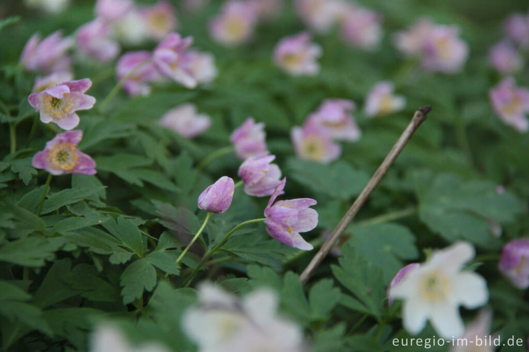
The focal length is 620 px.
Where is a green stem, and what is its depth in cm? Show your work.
Pixel: (217, 247)
Edges: (181, 286), (265, 218)
Apparent size = sqrt((265 - 181)**2 + (286 - 218)**2) = 108 px
Physical size ~ 4.3 cm
Distance from the camera = focal length * physical size / apparent size = 620 * 4.3 / 108 = 24.7 cm
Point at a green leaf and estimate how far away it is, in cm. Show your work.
Pixel: (329, 177)
Edges: (286, 167), (365, 185)
Apparent size = sqrt((365 - 286)**2 + (185 - 167)**2) = 81 px
Physical size ~ 4.4 cm
Distance from the camera = focal length * physical size / apparent size = 620 * 4.4 / 81 = 33.7 cm
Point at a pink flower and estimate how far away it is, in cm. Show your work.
Pixel: (290, 219)
Edges: (276, 189), (306, 250)
Apparent size = sqrt((306 - 276)**2 + (250 - 189)**2) = 68 px
Physical size ~ 2.8 cm
Distance from the camera = focal length * physical size / apparent size = 620 * 2.8 / 68 = 25.5 cm
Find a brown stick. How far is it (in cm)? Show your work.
Pixel: (366, 191)
Edges: (302, 283), (428, 106)
Apparent size = sqrt((428 - 302)**2 + (283 - 106)**2) = 217 px
Physical size ~ 9.2 cm
Distance from the camera = focal length * physical size / apparent size = 620 * 9.2 / 217 = 26.3 cm
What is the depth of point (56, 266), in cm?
23.6
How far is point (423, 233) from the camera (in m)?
0.35
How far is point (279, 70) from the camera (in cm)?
44.1
